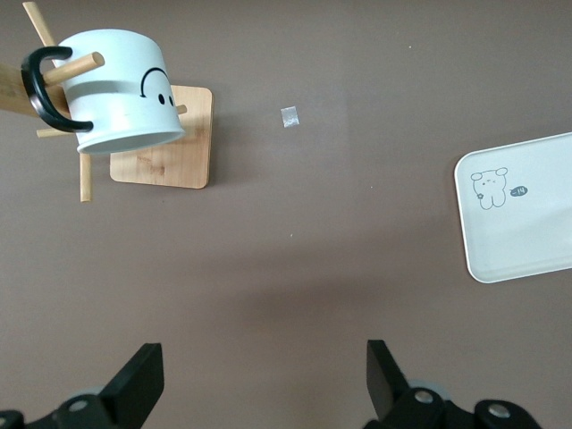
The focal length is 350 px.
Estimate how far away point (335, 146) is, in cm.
55.8
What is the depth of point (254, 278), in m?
0.587
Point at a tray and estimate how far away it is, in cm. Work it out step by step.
Location: (513, 187)
Endpoints: (511, 145), (530, 275)
Size in the image = √((530 - 511)² + (275 - 145)²) = 131 px
Physical size ≈ 21.8 cm
Depth = focal length · physical size / size in the image = 350 · 21.8 / 131 = 58.2 cm
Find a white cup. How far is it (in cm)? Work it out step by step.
Location: (120, 102)
Endpoints: (37, 112), (166, 75)
Size in the image = √((166 - 37)² + (112 - 75)²) = 134 px
Physical size ≈ 10.6 cm
Depth = focal length · physical size / size in the image = 350 · 10.6 / 134 = 27.7 cm
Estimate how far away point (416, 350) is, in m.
0.595
